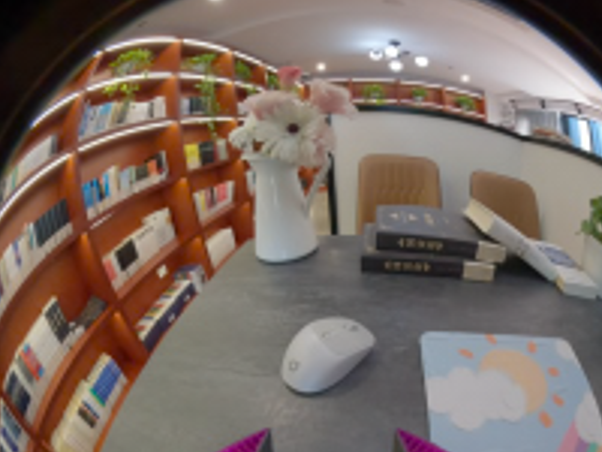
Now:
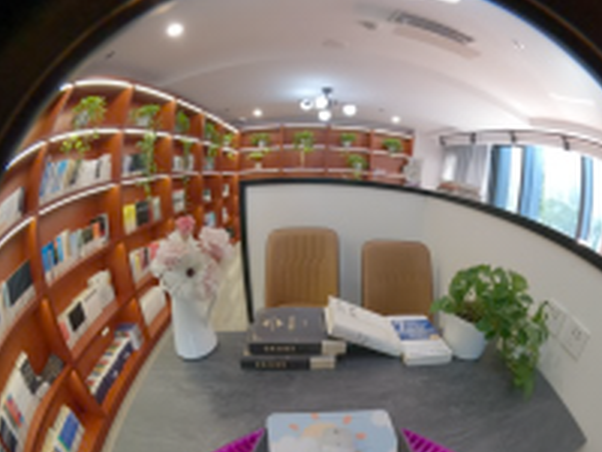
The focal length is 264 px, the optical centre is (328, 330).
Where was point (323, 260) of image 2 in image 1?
[423, 191]
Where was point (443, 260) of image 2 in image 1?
[547, 205]
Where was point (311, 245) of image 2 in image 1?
[410, 173]
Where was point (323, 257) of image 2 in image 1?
[423, 187]
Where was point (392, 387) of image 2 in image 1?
[561, 314]
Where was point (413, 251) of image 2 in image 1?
[520, 189]
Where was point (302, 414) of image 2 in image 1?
[472, 335]
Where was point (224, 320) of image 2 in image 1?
hidden
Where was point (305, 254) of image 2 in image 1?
[403, 182]
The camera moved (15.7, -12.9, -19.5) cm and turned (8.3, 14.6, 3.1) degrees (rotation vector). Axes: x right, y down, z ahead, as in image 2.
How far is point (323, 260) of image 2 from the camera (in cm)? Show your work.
Match in image 1: (423, 191)
Lens distortion: too large to triangulate
Depth by eye ≈ 145.0 cm
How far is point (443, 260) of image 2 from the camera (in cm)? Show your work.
Match in image 1: (547, 205)
Lens distortion: too large to triangulate
Depth by eye ≈ 132.5 cm
